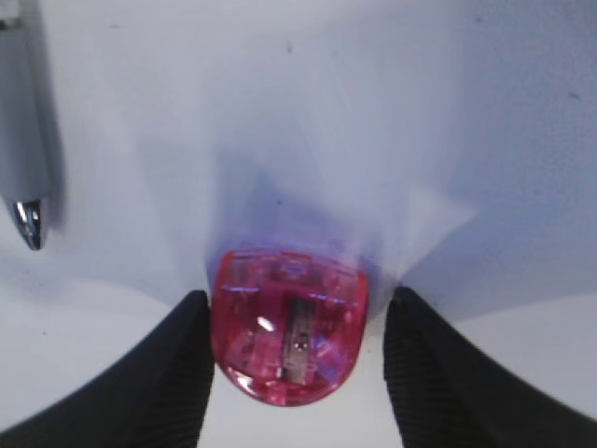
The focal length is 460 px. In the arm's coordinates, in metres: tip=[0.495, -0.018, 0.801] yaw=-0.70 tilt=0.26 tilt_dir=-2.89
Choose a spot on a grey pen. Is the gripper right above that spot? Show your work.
Grey pen: pixel (23, 158)
Where the gripper would land: (295, 302)
Offset right in the image ~ -0.061 m
Offset up in the image ~ 0.040 m
Image right, in the arm's axes = (cos(yaw), sin(yaw)) = (cos(-0.70), sin(-0.70)) = (0.765, -0.644)
Image up, in the arm's axes = (-sin(yaw), cos(yaw)) = (0.644, 0.765)
Move = offset right * image right + offset up * image up = -0.061 * (0.765, -0.644) + 0.040 * (0.644, 0.765) = (-0.021, 0.070) m
Goal = tip + move = (0.495, -0.018) + (-0.021, 0.070) = (0.474, 0.052) m
Length of the move = sqrt((-0.021)**2 + 0.070**2) = 0.073 m
Lined up (within 0.02 m)? 0.073 >= 0.02, so no
